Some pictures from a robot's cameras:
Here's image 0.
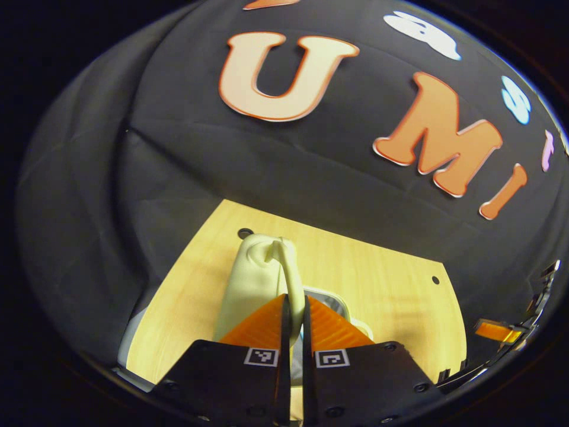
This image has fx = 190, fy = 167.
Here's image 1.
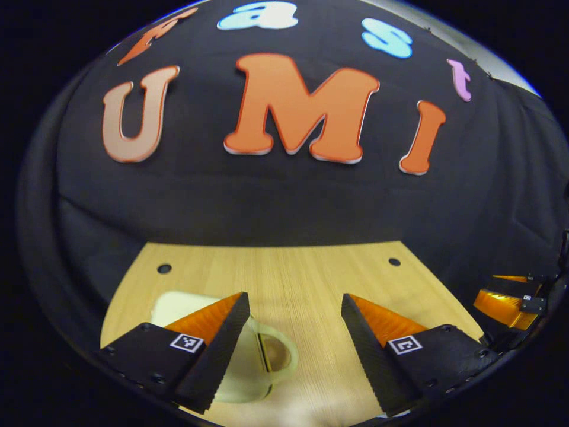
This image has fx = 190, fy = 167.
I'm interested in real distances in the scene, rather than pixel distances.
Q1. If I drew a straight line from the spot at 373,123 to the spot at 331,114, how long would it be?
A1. Looks like 9.9cm.

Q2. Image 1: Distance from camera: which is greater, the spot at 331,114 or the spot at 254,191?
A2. Farther: the spot at 254,191

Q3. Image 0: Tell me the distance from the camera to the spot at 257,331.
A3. That's 8.5cm.

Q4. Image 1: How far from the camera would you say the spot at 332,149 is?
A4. Somewhere near 38.2cm.

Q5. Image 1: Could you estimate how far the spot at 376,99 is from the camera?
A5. Close to 30.1cm.

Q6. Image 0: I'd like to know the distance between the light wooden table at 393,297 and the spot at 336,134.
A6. The distance is about 66.6cm.

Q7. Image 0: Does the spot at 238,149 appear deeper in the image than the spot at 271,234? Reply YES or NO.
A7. NO

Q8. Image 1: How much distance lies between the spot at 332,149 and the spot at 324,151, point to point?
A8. roughly 1.9cm

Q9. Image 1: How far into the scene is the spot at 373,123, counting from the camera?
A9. Maybe 33.6cm.

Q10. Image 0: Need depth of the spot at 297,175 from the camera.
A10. Roughly 57.5cm from the viewpoint.

